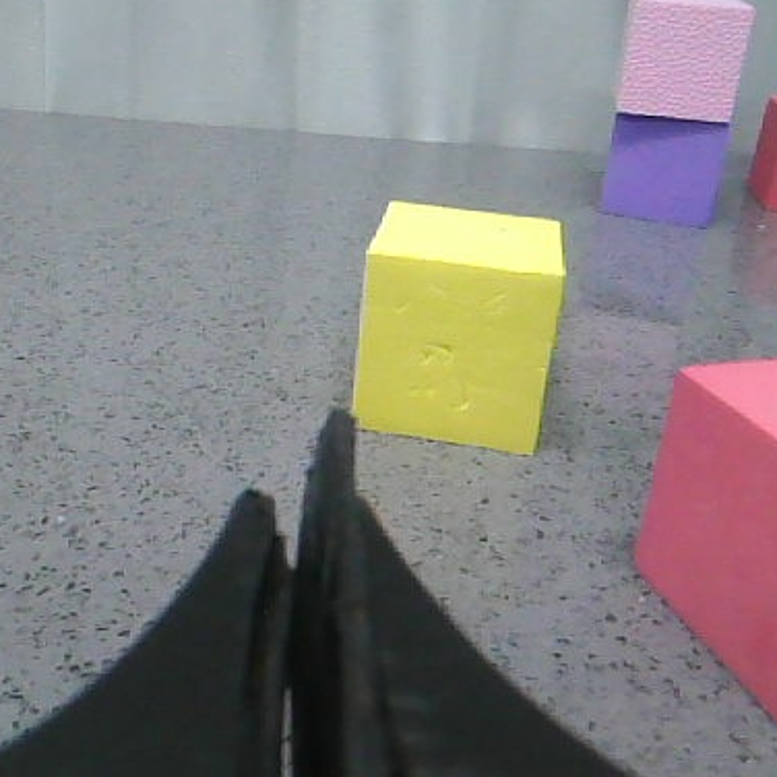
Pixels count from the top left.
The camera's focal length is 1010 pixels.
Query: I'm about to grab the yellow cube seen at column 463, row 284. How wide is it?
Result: It measures about 59 mm.
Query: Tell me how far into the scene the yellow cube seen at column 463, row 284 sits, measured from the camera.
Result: 306 mm or so.
